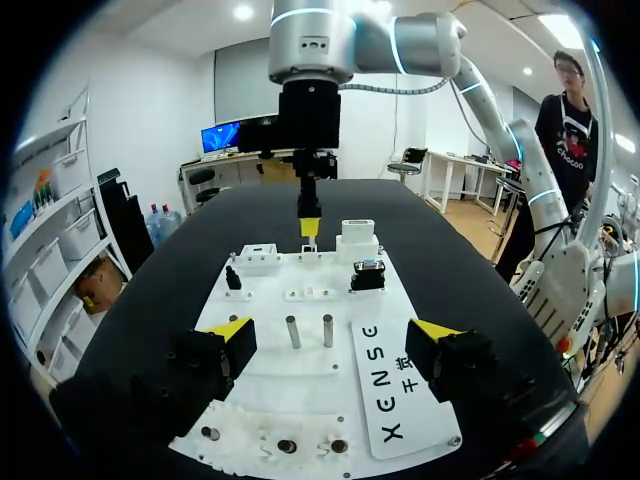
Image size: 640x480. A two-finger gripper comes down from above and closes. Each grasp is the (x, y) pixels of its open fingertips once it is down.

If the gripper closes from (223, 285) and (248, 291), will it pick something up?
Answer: Yes

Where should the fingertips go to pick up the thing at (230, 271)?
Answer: [[220, 293], [251, 281]]

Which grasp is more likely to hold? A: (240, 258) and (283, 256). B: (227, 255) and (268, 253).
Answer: A

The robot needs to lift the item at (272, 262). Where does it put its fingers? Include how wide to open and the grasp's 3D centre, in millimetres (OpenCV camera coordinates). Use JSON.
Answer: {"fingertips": [[236, 263], [282, 261]], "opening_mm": 73, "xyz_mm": [-106, 27, 301]}

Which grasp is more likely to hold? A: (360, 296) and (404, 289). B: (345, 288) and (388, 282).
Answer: B

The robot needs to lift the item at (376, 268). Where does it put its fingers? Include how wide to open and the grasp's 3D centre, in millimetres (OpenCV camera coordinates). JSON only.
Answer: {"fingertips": [[345, 273], [393, 295]], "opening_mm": 68, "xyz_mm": [45, 47, 244]}

